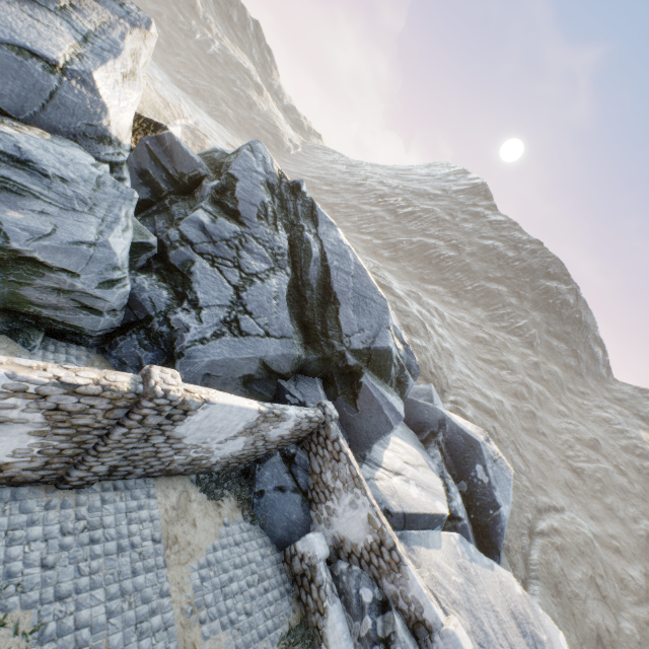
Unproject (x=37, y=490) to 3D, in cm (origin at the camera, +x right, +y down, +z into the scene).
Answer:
(-551, 318, 622)

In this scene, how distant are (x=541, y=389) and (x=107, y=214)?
224 ft

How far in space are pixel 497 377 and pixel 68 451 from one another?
5618cm

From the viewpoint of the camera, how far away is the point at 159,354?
31.4 ft

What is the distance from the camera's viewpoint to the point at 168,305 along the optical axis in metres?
9.84

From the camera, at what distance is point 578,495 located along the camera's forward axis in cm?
3988

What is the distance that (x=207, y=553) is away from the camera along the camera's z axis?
310 inches

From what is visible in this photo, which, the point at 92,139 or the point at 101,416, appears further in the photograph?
the point at 92,139

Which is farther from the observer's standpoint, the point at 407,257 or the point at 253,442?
the point at 407,257

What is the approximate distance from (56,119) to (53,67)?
1301 mm

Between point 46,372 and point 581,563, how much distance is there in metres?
42.4

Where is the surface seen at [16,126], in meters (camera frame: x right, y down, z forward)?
(-8.25, -5.32, 8.70)

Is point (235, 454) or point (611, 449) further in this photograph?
point (611, 449)

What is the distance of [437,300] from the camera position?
6906cm

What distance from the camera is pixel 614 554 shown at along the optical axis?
113 feet

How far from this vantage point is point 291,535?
977cm

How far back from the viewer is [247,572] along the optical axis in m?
8.33

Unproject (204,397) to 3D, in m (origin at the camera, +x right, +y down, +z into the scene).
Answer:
(-2.55, 1.54, 6.88)

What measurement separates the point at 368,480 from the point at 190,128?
7748 centimetres

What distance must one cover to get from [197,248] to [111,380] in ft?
21.7

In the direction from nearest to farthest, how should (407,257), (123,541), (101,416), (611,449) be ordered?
(101,416) → (123,541) → (611,449) → (407,257)

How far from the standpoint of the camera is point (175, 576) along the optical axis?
7020mm

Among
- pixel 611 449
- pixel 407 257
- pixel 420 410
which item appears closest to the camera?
pixel 420 410
